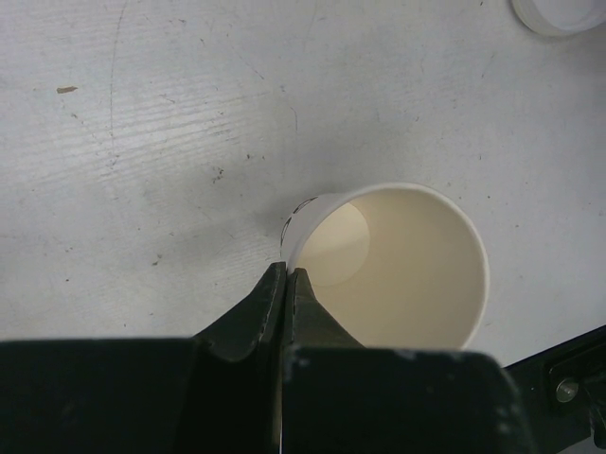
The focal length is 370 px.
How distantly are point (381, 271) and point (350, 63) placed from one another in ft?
0.550

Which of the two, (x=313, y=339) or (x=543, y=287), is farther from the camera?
(x=543, y=287)

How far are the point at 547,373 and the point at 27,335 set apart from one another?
488mm

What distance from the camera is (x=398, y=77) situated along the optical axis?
29.8 centimetres

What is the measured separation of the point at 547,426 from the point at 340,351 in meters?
0.515

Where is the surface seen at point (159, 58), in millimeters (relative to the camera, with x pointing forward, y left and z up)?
(255, 98, 120)

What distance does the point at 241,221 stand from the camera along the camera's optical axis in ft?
0.952

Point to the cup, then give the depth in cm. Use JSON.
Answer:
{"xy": [407, 270], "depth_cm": 20.0}

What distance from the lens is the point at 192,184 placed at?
0.276 meters

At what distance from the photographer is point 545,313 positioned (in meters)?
0.384

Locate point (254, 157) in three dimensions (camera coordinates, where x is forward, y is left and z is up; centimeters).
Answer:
(28.3, 3.6, 5.6)

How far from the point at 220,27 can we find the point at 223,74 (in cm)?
3.1

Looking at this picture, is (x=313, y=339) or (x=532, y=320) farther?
(x=532, y=320)

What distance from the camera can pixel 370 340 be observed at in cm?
18.7

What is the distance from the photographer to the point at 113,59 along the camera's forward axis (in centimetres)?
24.8

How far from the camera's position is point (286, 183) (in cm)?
29.3

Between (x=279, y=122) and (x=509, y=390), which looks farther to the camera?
(x=279, y=122)

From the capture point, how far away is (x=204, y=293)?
0.294 meters
